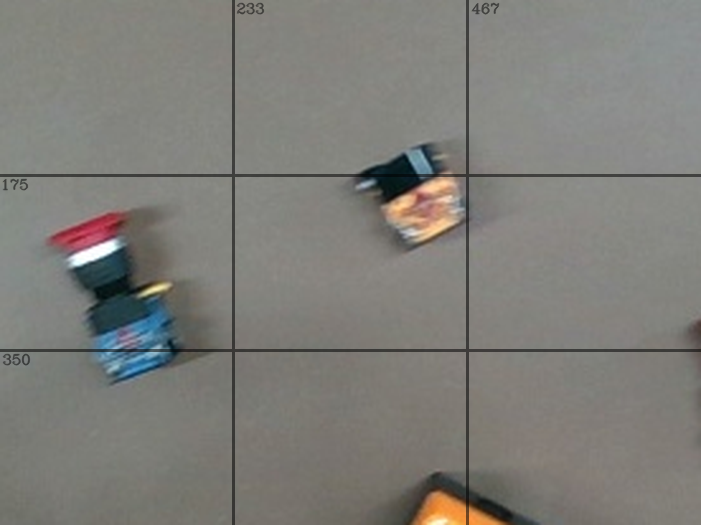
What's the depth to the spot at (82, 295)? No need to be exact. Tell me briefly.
That's 0.51 meters.

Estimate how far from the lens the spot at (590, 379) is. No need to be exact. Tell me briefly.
0.49 meters or so.

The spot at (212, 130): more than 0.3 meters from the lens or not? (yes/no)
yes

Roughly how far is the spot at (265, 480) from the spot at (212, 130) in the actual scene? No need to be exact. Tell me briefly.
roughly 0.18 meters

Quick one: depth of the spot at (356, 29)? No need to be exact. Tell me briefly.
Somewhere near 0.49 meters.

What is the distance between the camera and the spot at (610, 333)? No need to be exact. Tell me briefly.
Depth: 0.49 meters.

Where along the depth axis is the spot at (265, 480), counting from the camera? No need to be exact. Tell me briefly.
I'd estimate 0.52 meters.

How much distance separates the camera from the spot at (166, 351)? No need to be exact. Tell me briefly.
Approximately 0.49 meters.

